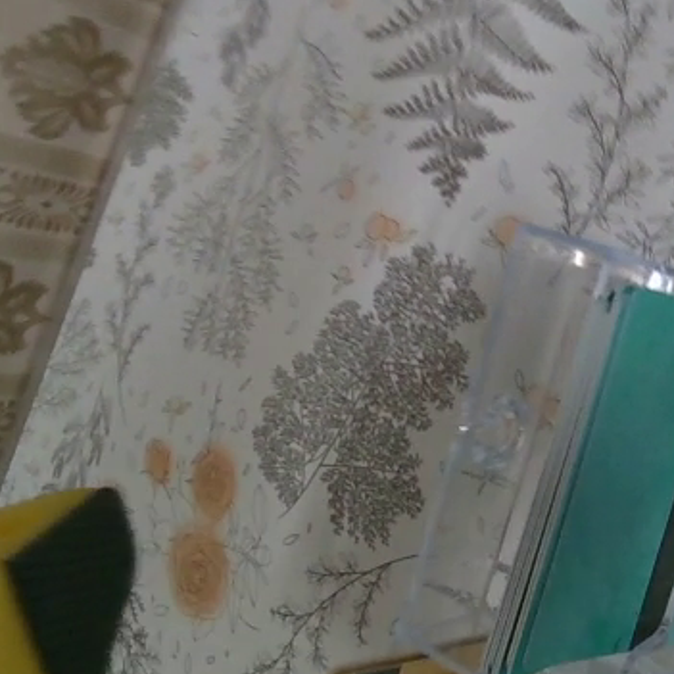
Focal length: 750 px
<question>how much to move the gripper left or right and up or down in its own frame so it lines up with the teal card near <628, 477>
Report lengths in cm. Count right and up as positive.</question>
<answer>[4, -5]</answer>
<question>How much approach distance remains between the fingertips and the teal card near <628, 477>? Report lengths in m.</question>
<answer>0.06</answer>
